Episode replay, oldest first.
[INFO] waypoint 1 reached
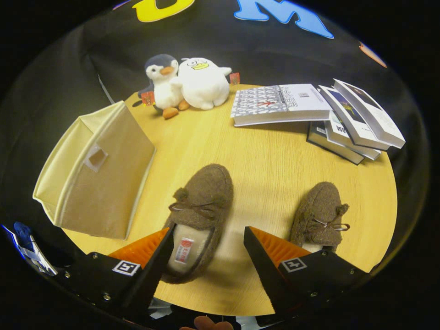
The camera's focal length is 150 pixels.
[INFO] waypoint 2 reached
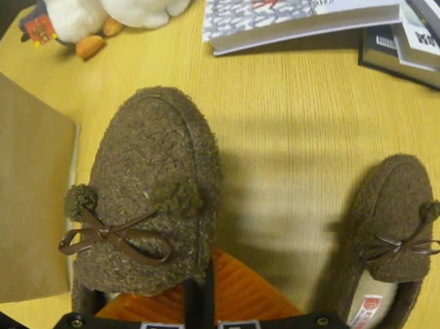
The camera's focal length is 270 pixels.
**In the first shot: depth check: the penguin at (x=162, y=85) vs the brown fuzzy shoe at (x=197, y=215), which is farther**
The penguin, I'd say.

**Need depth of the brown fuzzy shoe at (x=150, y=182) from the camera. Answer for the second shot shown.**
About 11.7 cm from the camera.

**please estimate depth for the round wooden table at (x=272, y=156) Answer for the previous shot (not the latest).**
Close to 30.9 cm.

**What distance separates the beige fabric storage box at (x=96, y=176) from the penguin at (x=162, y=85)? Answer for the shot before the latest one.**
The distance is about 34.0 cm.

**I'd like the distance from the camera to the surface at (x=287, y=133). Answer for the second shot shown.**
28.7 cm, roughly.

